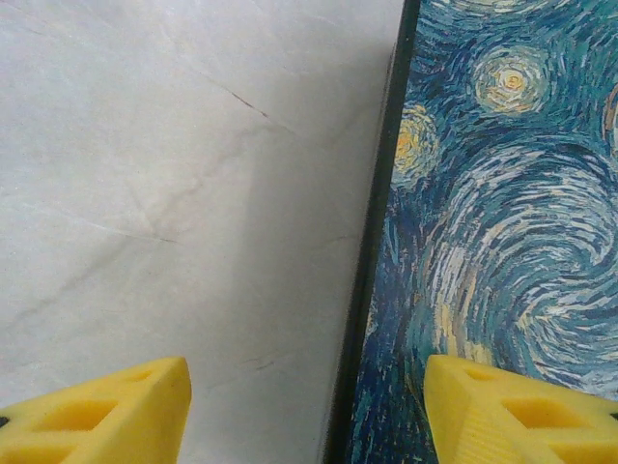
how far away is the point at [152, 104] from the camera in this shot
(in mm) 151 millimeters
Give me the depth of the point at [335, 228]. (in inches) 7.1 inches
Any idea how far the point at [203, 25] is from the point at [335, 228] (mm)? 106 millimeters
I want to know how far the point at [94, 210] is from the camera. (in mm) 141 millimeters
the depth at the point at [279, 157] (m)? 0.171 meters
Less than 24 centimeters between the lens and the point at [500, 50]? Yes
